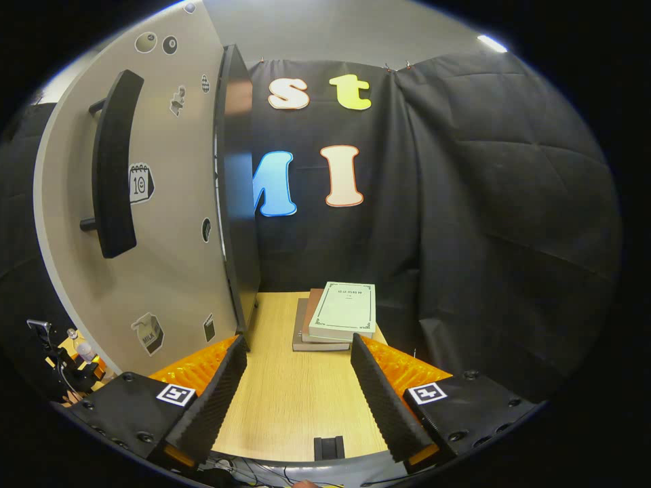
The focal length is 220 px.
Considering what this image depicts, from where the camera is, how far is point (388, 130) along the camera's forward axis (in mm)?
744

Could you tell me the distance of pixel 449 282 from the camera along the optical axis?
27.56 inches

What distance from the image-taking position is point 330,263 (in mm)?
838

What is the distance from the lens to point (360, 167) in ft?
2.554

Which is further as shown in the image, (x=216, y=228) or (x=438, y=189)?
(x=438, y=189)

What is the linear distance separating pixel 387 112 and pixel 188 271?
0.952m

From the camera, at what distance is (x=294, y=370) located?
405 mm

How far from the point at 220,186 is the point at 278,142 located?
52.1 centimetres

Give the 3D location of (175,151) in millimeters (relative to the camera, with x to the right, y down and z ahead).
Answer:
(-172, -128, 188)

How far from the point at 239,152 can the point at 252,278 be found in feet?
1.218

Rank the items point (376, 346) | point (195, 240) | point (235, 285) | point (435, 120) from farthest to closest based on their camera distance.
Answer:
point (435, 120), point (235, 285), point (195, 240), point (376, 346)

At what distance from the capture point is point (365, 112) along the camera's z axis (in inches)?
29.14

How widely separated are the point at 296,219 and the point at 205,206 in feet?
1.662

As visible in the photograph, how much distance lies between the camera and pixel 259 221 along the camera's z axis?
2.530ft

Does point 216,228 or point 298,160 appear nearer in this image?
point 216,228

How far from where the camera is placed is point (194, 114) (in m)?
0.209

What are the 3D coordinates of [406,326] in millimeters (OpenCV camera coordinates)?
(370, 406, 847)

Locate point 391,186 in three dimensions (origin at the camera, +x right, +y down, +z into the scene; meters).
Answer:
(0.257, -0.246, 0.771)

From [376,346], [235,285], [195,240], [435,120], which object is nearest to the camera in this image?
[376,346]

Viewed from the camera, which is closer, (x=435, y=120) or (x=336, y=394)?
(x=336, y=394)

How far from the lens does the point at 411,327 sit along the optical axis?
2.753 feet

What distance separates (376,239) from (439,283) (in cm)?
31.7

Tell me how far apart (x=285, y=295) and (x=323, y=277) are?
0.183 metres
